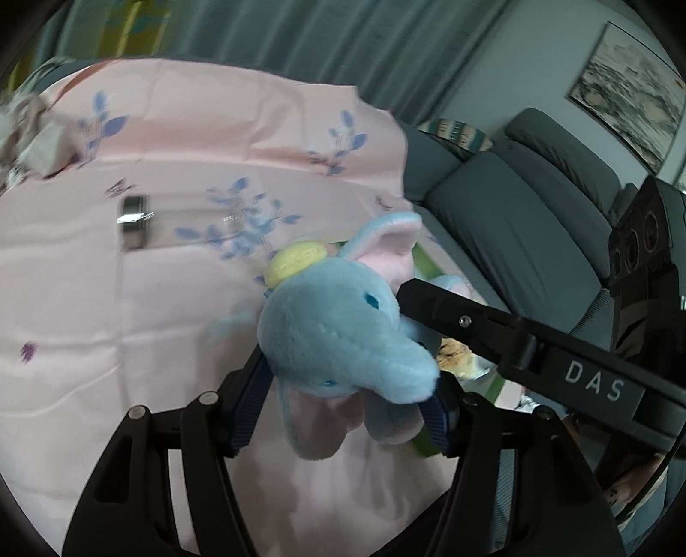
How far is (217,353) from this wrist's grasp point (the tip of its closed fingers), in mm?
162

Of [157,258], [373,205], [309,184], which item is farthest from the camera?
[373,205]

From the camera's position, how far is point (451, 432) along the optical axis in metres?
0.07

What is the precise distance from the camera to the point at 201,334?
0.23 meters

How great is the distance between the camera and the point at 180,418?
0.201ft

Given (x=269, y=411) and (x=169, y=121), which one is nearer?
(x=269, y=411)

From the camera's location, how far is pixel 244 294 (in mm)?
290

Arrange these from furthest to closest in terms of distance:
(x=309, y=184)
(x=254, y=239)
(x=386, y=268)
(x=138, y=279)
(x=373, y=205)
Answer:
(x=373, y=205)
(x=309, y=184)
(x=254, y=239)
(x=138, y=279)
(x=386, y=268)

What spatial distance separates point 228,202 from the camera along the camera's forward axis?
383 mm

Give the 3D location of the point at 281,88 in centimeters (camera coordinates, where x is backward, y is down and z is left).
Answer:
(-47.5, -44.5, 14.3)

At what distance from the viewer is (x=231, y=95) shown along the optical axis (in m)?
0.41

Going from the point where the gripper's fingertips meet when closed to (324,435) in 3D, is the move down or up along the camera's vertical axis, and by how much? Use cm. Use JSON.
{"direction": "down", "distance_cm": 4.2}

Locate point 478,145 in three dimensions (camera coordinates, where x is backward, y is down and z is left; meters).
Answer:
(-0.896, -0.569, -0.566)

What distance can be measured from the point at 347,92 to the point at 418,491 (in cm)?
78.2

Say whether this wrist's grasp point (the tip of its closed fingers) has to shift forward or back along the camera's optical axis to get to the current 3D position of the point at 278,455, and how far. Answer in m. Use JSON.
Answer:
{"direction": "forward", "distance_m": 0.059}

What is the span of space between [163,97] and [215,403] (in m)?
0.56

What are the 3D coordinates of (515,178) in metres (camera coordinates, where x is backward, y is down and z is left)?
(-0.737, -0.363, -0.607)

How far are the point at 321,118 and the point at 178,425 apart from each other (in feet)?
2.13

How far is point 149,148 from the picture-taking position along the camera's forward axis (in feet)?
1.22

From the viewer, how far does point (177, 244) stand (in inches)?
11.30

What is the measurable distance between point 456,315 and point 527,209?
0.86 m

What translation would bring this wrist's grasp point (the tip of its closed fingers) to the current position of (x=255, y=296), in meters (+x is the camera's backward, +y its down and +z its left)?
(-0.165, -0.017, 0.103)

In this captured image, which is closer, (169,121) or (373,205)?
(169,121)

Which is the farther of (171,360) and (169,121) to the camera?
(169,121)

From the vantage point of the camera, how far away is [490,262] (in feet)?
2.33

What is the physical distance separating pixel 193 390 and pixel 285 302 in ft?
0.57

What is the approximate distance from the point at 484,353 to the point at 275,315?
0.08 meters
